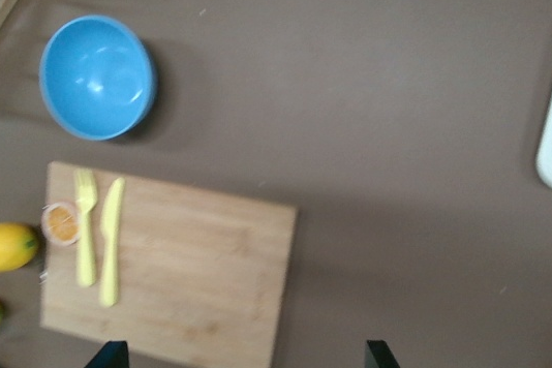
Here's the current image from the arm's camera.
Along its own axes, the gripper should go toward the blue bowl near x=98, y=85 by 0.21 m left and 0.17 m up.
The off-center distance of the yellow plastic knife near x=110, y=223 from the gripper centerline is 0.20 m left.
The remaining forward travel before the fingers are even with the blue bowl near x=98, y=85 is 0.35 m.
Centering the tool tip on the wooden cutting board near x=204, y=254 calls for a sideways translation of 0.08 m left.
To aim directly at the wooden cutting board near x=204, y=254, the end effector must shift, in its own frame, down.
